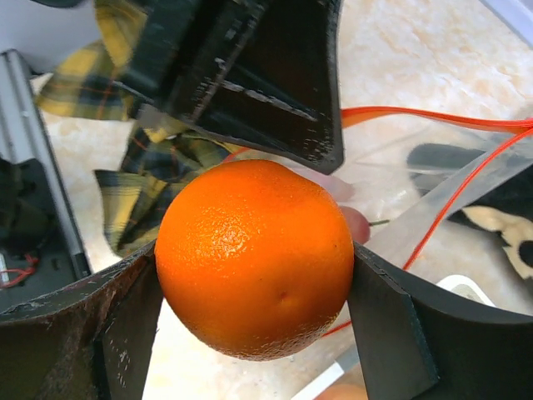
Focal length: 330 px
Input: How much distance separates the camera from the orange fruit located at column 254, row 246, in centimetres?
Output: 9.9 cm
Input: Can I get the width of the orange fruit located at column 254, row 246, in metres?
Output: 0.071 m
